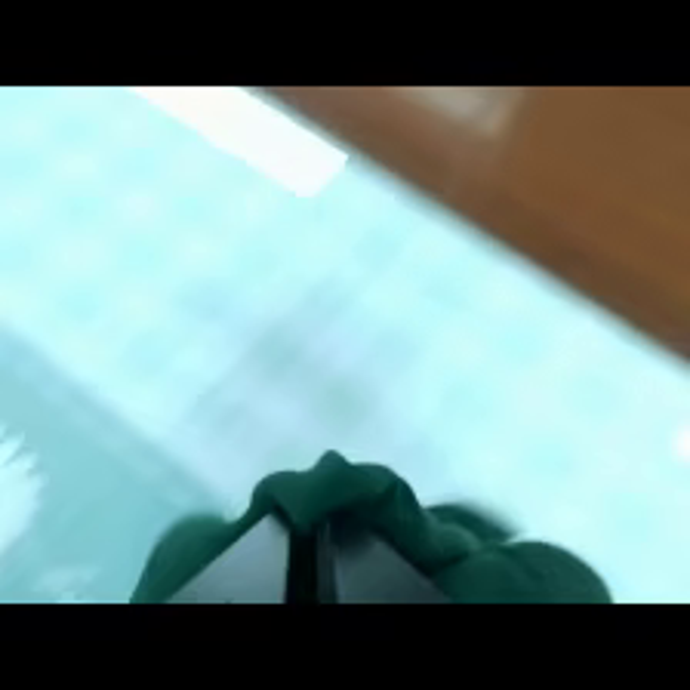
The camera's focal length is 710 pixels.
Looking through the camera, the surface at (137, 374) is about 61.1 centimetres away.
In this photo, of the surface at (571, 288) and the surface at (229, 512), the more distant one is the surface at (571, 288).
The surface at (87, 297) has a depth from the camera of 63.8 centimetres.
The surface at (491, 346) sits 63.6 centimetres from the camera.
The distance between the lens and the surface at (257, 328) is 63.4 centimetres.
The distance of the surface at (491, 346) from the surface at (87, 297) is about 36.7 centimetres.
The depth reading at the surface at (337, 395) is 61.1 centimetres.
